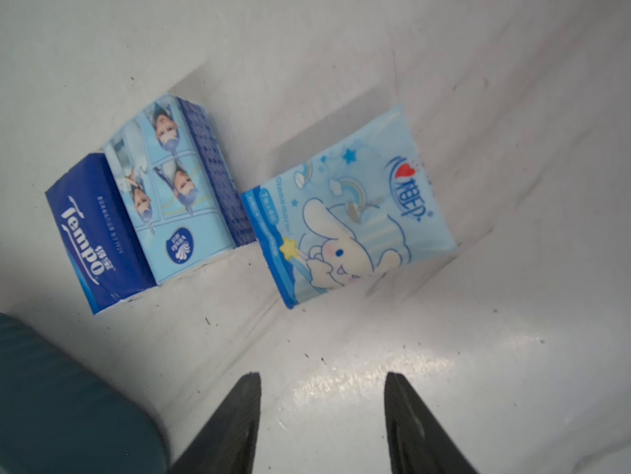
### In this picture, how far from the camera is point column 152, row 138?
12.5 cm

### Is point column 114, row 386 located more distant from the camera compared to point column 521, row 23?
Yes

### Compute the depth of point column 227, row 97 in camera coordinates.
14.0 cm

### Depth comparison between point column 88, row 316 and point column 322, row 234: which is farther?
Point column 88, row 316

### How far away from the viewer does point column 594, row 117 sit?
9.5 cm

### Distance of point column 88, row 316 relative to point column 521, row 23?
29.6 cm

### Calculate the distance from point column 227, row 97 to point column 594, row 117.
15.8 cm

